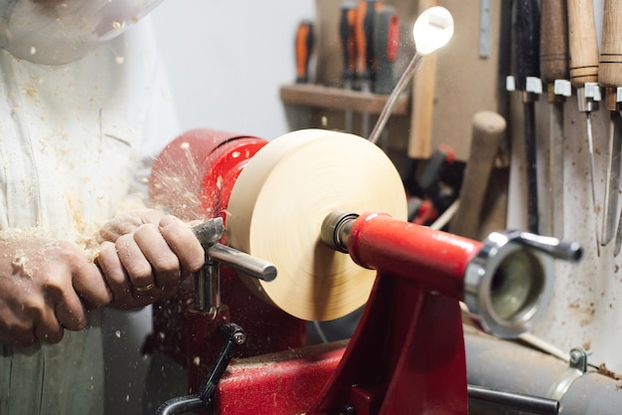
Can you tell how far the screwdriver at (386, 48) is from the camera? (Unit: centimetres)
147.9 centimetres or so.
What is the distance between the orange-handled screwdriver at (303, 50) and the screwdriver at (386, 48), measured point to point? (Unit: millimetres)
Approximately 199 millimetres.
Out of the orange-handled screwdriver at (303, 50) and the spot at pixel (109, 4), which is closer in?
Closer: the spot at pixel (109, 4)
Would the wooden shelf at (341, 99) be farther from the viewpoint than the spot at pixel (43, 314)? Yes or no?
yes
